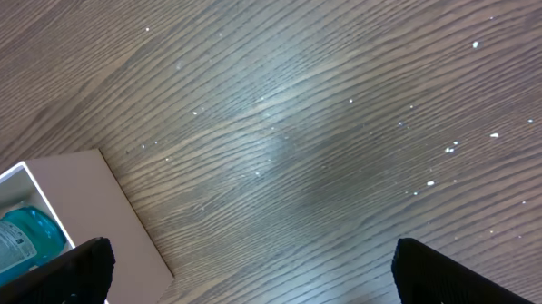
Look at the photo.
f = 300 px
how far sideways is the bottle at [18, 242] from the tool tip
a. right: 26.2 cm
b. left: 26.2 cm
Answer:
b
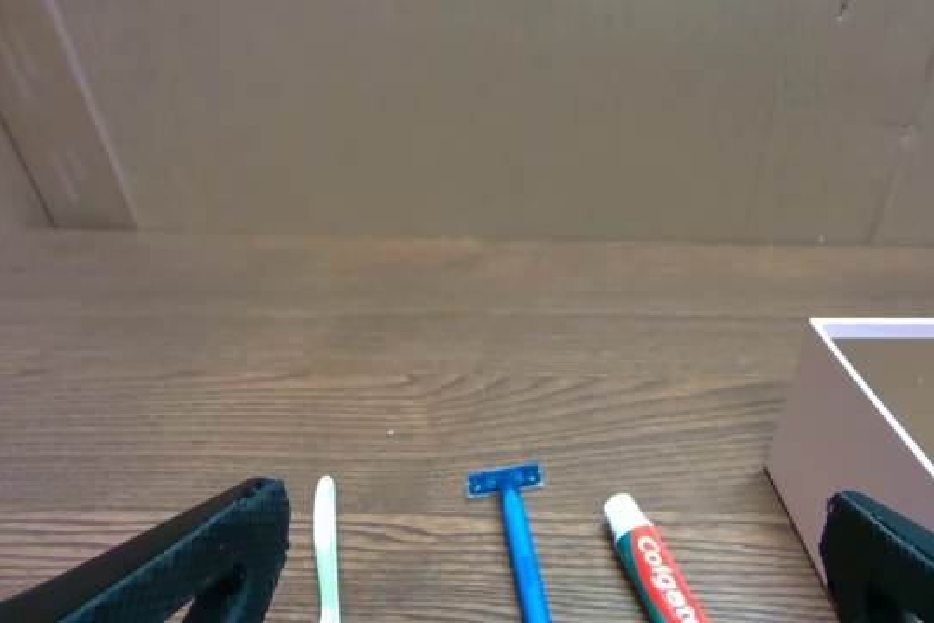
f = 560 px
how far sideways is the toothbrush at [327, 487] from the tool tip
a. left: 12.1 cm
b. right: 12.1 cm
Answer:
a
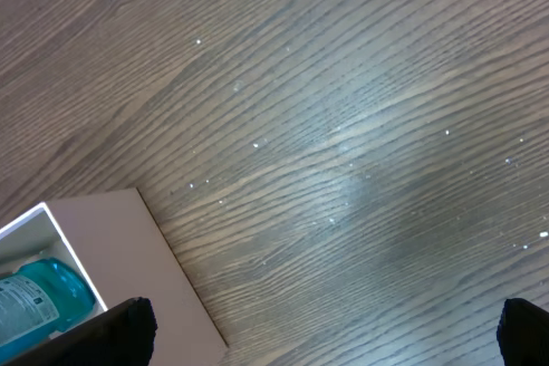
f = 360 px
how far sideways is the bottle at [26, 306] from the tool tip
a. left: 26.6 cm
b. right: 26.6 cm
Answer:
a
